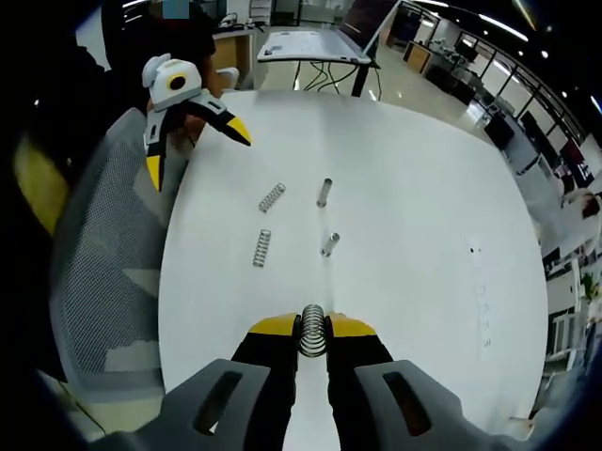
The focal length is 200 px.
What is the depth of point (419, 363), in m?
0.23
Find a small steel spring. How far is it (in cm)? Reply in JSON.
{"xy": [261, 244], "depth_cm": 27.8}
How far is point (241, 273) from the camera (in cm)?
25.9
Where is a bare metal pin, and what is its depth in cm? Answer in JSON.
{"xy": [326, 185], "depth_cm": 26.7}
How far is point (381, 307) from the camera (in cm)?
26.1
